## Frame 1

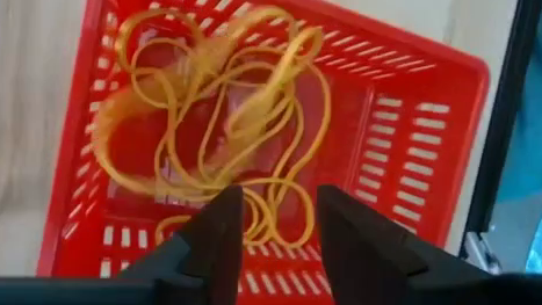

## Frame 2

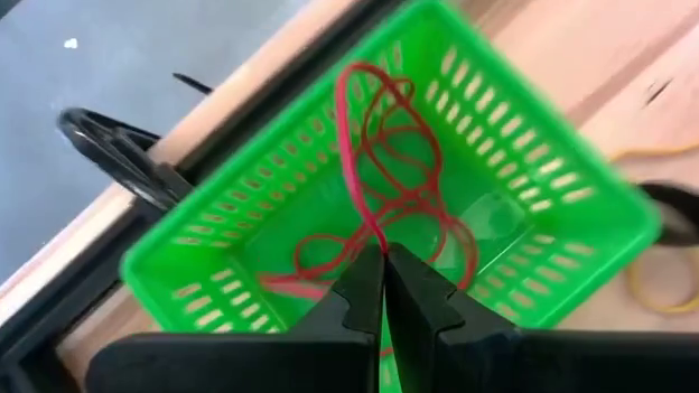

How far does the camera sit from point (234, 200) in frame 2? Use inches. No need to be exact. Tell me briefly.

Point (234, 200) in frame 2 sits about 6 in away.

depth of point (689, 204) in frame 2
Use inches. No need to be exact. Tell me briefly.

Roughly 6 in.

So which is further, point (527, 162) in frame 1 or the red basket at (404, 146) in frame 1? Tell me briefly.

I'd go with point (527, 162) in frame 1.

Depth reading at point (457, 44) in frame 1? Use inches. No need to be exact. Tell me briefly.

9 in.

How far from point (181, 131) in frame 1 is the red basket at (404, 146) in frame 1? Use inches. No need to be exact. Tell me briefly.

Just about 4 in.

